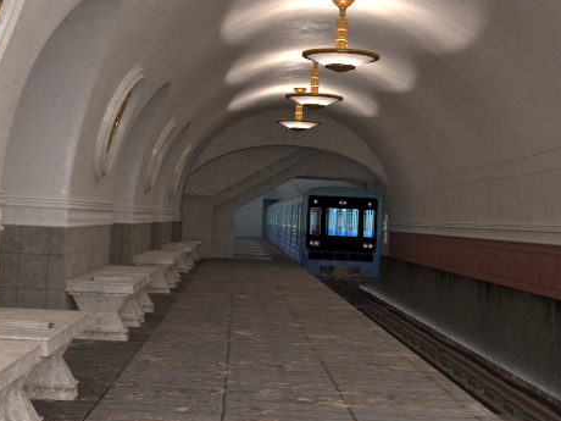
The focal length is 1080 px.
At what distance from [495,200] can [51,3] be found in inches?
454

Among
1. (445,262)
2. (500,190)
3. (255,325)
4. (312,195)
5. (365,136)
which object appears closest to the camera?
(255,325)

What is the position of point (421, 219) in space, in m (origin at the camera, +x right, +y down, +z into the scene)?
(3.13, 0.18, 24.12)

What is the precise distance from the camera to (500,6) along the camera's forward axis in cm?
1180

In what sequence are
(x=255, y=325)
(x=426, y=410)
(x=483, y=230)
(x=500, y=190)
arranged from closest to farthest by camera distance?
(x=426, y=410), (x=255, y=325), (x=500, y=190), (x=483, y=230)

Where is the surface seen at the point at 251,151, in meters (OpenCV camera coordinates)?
(-0.77, -1.58, 29.04)

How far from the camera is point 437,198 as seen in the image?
2202cm

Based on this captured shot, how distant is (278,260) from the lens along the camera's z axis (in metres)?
30.4

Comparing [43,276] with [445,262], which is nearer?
[43,276]

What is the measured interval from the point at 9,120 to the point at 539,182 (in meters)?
9.35

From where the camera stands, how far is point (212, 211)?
2974cm

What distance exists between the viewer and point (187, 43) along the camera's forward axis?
12.8 metres

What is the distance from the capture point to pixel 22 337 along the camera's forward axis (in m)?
5.27

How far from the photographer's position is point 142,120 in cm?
1516

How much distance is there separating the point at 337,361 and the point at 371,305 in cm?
1830

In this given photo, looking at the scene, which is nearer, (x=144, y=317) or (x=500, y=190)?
(x=144, y=317)

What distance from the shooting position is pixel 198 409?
6.44m

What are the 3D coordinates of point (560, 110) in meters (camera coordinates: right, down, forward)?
(3.30, -1.18, 12.69)

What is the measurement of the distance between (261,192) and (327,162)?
2.05 meters

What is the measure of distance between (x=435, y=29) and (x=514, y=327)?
4826 mm

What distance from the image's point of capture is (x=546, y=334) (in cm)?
1459

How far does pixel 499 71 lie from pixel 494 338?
208 inches

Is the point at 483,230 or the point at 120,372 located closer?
the point at 120,372
